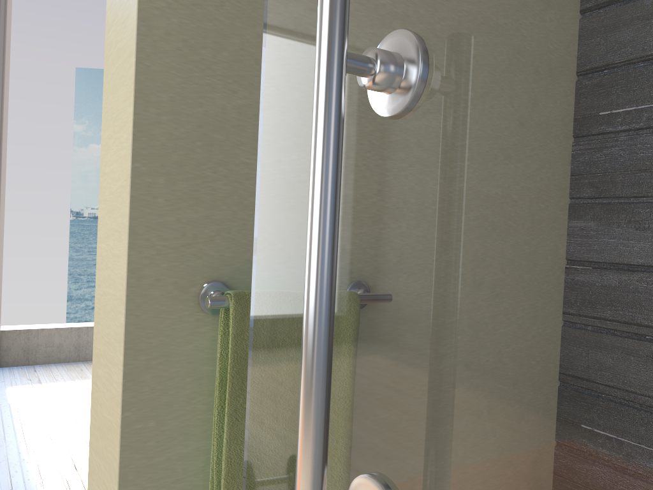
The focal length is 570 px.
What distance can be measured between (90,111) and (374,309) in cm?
3576

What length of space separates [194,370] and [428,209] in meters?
0.56

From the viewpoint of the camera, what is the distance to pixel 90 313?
32.8m

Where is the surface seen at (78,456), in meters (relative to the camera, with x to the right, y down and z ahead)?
(-1.10, 0.94, 2.51)

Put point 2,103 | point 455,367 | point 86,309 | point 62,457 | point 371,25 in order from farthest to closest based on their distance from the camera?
1. point 86,309
2. point 2,103
3. point 62,457
4. point 371,25
5. point 455,367

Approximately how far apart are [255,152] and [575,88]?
0.61 m

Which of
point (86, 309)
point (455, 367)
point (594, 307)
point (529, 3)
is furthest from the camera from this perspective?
point (86, 309)

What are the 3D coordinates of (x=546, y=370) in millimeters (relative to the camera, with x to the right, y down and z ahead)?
(86, 49, 221)

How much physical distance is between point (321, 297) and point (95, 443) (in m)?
0.70

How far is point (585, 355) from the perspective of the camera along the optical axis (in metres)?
0.21

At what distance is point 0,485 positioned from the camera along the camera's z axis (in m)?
2.20

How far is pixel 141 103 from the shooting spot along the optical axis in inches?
27.7

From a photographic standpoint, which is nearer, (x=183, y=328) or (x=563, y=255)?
(x=563, y=255)

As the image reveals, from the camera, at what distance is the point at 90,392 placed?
3.47 metres

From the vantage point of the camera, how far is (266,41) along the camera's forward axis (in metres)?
0.44

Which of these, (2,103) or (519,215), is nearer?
(519,215)

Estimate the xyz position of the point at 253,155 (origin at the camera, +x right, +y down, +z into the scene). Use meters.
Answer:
(-0.10, -0.12, 0.79)

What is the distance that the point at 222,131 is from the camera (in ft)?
2.49

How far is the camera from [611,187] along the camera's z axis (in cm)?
20

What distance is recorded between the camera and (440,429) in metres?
0.27

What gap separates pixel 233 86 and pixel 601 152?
24.9 inches

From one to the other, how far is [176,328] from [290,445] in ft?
1.27

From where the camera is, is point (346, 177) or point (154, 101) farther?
point (154, 101)
